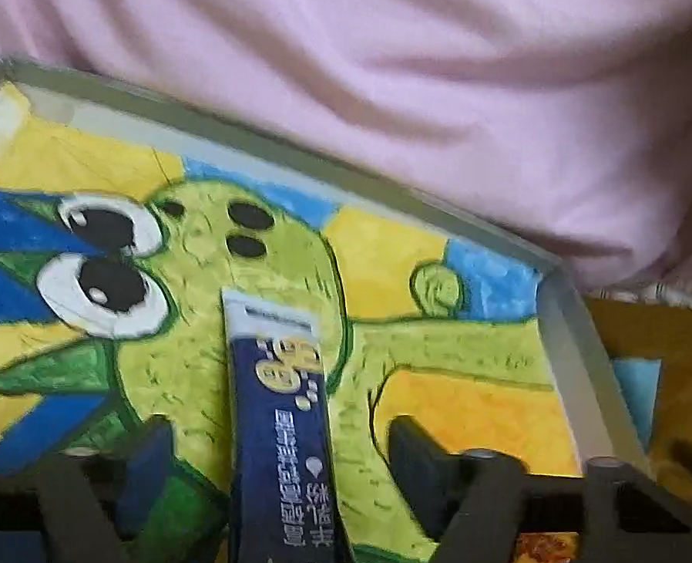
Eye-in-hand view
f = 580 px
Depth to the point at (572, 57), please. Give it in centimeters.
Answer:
Approximately 32.6cm
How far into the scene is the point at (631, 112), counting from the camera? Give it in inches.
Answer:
Approximately 14.5in
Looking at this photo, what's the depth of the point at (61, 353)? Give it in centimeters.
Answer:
Approximately 18.9cm
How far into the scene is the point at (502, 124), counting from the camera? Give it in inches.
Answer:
Approximately 12.8in
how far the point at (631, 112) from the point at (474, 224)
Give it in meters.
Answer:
Approximately 0.164m
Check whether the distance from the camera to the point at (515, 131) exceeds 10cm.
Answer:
Yes
